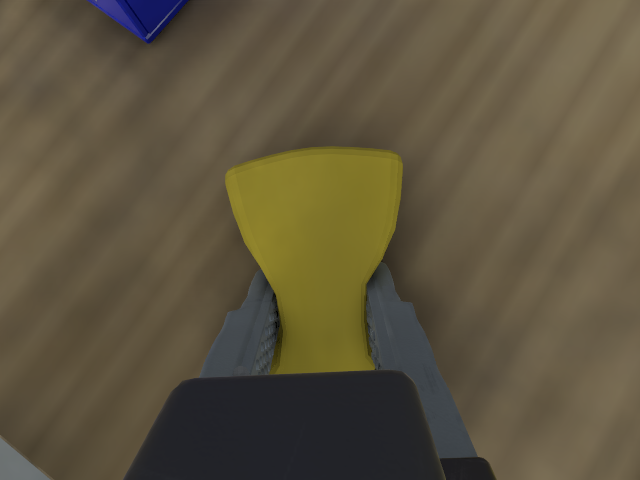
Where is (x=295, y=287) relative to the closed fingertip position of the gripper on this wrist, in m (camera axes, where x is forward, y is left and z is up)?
(-0.031, 0.010, 0.001)

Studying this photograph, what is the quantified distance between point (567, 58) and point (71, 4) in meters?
0.269

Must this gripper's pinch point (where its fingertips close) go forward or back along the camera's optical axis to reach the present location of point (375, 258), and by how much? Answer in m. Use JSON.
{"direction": "back", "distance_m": 0.027}

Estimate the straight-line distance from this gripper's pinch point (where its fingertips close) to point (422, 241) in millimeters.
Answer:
53

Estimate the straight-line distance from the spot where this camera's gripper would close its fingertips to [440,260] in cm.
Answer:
5.7

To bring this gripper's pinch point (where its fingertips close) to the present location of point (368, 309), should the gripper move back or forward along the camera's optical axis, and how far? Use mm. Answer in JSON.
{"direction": "back", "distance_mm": 36}

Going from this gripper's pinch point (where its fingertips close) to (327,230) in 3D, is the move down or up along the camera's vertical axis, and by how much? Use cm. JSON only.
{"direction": "up", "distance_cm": 2.2}

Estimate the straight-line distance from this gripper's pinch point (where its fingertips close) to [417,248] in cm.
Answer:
4.9

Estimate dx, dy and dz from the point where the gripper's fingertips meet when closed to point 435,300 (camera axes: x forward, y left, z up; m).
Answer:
(0.009, -0.052, -0.010)

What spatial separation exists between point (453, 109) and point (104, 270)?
0.191 meters

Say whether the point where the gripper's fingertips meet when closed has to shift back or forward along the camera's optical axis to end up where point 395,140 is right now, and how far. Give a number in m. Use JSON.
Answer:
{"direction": "forward", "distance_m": 0.023}

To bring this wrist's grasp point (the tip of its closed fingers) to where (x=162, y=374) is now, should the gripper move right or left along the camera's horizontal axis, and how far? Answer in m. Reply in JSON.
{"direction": "left", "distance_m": 0.074}

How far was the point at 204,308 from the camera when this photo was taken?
0.181 m

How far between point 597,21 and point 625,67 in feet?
0.093

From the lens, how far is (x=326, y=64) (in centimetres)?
19.9

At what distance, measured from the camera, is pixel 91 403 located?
0.177m

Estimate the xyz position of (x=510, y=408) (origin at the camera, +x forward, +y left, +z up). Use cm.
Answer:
(16.7, -8.3, -7.4)

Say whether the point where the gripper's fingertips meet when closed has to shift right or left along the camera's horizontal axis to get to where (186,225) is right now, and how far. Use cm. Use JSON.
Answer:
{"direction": "left", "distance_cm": 6.7}

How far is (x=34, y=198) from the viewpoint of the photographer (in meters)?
0.196

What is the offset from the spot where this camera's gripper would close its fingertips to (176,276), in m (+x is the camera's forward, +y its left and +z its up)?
(0.017, 0.071, 0.000)
